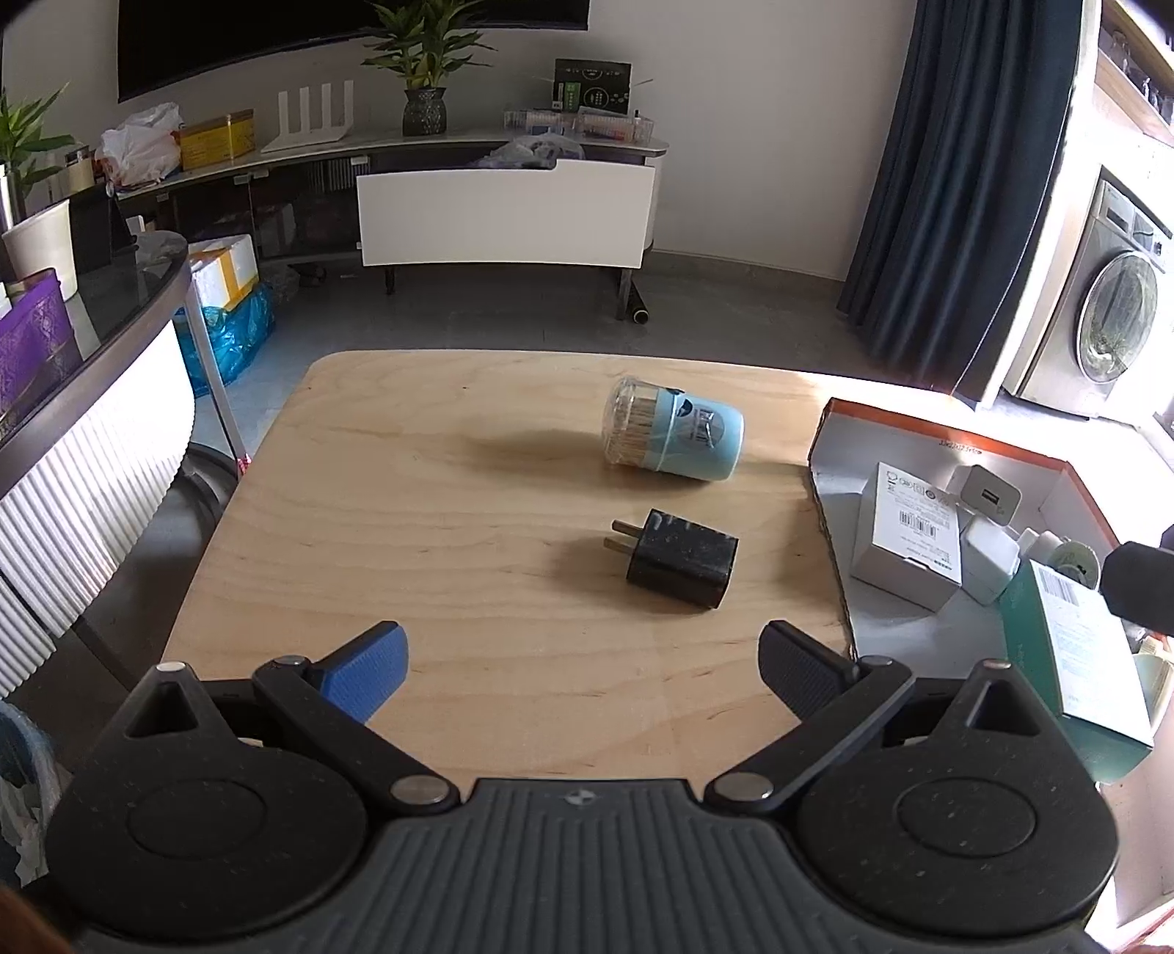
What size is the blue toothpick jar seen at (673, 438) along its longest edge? 3.0 inches
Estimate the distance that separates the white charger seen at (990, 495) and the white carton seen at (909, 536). 3.1 inches
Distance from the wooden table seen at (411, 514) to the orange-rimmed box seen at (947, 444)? 13.1 inches
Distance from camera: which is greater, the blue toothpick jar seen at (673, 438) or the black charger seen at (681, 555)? the blue toothpick jar
